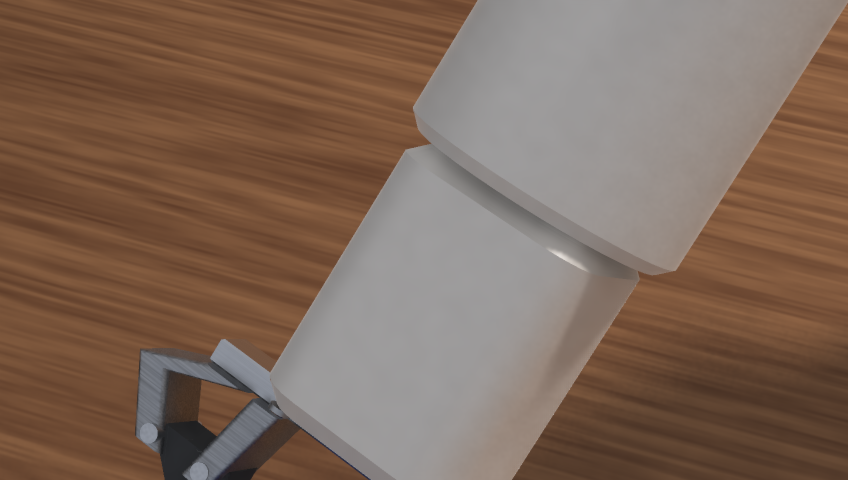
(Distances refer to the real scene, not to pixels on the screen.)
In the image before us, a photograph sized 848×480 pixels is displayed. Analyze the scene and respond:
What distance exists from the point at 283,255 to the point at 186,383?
211mm

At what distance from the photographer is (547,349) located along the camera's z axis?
35.0cm

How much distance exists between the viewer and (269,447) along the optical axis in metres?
0.393

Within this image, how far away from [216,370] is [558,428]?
192mm

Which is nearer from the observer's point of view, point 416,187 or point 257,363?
point 416,187

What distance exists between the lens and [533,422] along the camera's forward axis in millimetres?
375

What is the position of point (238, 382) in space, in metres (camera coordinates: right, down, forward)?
(-0.041, 0.031, 0.388)

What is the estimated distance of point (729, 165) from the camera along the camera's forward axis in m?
0.352

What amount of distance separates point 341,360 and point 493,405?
3.2 centimetres

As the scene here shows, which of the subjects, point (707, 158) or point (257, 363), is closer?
point (707, 158)

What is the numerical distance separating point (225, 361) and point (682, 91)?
12.1 centimetres

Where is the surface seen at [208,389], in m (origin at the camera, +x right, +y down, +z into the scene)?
(-0.069, 0.048, 0.567)

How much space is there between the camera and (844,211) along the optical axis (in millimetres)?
620

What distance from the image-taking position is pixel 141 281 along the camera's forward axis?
0.601 metres

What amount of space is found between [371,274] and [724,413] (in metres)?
0.235

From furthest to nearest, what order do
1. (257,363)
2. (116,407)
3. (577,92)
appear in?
1. (116,407)
2. (257,363)
3. (577,92)

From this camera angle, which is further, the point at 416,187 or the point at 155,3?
the point at 155,3

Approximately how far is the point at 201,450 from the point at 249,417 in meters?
0.016

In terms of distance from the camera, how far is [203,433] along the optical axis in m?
0.400

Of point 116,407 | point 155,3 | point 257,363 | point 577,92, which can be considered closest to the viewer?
point 577,92

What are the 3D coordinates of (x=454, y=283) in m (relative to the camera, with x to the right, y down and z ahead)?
(0.006, 0.009, 0.348)

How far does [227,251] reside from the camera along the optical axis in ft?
2.001

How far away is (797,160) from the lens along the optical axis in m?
0.638
